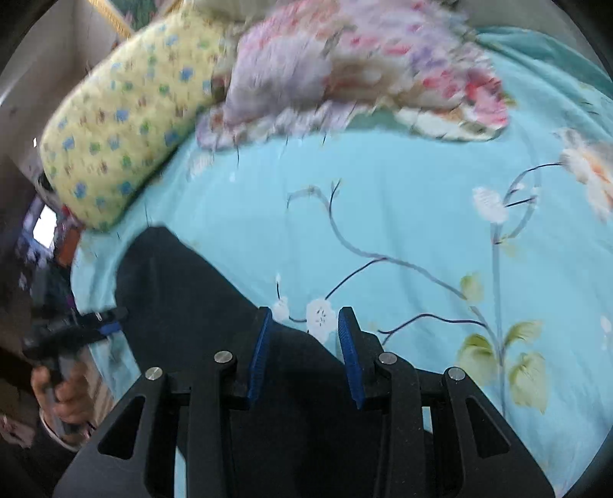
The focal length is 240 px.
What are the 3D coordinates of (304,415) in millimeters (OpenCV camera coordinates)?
(-1, 97, 117)

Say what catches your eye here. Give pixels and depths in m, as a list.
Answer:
- yellow printed pillow (122, 126): 0.299 m
- pants (184, 291): 0.207 m

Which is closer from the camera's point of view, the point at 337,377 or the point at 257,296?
the point at 337,377

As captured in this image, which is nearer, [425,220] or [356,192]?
[425,220]

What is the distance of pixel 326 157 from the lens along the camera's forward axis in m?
0.235

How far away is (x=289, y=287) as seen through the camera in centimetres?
19.1

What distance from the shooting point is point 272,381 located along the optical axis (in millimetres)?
134

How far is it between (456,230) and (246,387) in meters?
0.168

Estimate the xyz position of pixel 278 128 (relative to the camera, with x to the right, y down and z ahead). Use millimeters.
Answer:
(-36, -166, 282)

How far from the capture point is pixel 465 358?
114 mm

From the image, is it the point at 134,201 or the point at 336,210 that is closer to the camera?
the point at 336,210

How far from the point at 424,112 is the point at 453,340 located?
21.9cm

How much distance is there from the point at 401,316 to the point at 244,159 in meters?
0.278

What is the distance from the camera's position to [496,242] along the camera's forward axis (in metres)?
0.132

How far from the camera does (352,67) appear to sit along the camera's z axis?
7.88 inches

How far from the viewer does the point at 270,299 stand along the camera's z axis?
0.194 m

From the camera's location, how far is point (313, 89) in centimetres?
24.0

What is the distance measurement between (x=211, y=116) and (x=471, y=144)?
417mm
